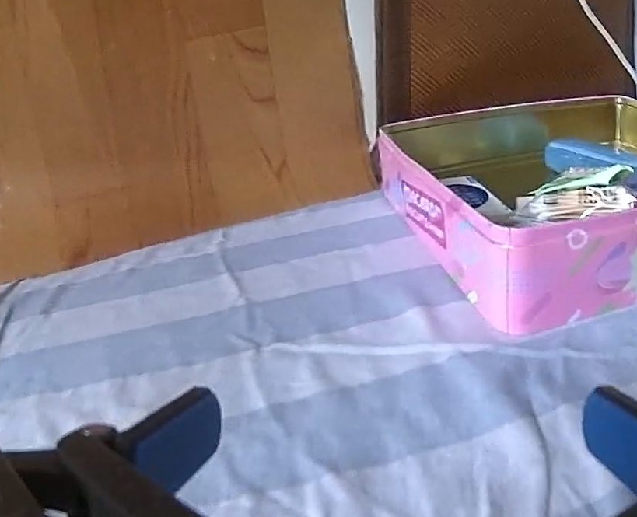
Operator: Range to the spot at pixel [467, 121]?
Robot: Approximately 59.6 centimeters.
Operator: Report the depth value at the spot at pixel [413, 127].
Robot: Approximately 59.0 centimeters.
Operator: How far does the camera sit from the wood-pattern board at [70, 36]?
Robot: Approximately 53.6 centimeters.
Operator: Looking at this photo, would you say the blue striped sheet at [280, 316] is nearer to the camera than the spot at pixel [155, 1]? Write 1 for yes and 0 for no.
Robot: 1
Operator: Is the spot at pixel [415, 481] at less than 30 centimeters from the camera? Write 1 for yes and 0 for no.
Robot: 1
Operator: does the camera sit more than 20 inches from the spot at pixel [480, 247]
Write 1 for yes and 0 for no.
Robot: 0
